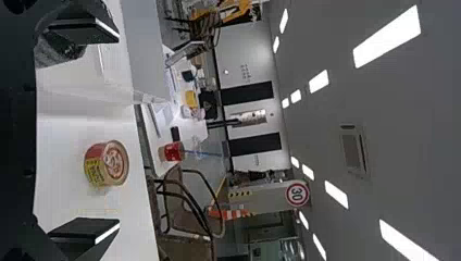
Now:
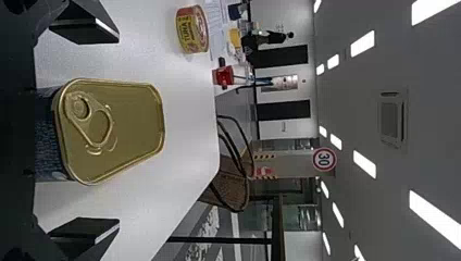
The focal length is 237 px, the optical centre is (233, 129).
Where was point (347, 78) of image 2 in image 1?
[310, 112]
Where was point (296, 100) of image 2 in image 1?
[266, 133]
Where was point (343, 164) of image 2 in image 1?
[317, 195]
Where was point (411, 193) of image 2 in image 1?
[380, 221]
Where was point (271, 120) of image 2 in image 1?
[244, 154]
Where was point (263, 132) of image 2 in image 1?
[237, 167]
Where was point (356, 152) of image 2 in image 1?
[327, 183]
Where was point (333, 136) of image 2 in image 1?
[305, 166]
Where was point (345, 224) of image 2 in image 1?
[327, 257]
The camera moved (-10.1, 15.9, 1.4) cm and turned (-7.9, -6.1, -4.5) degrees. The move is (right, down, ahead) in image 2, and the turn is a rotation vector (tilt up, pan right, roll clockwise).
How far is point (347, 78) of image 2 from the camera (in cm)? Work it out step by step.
Match in image 1: (310, 112)
Lens distortion: small
Corrected for the turn = (310, 112) rotated by (7.9, 6.1, 4.5) degrees = (343, 85)
Shift in y = 85 - 78 = 7 px, too small to triangulate
Estimated depth ≈ 568.4 cm
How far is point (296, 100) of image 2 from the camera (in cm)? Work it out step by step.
Match in image 1: (266, 133)
Lens distortion: small
Corrected for the turn = (266, 133) rotated by (7.9, 6.1, 4.5) degrees = (293, 104)
Shift in y = 104 - 100 = 4 px, too small to triangulate
Estimated depth ≈ 878.6 cm
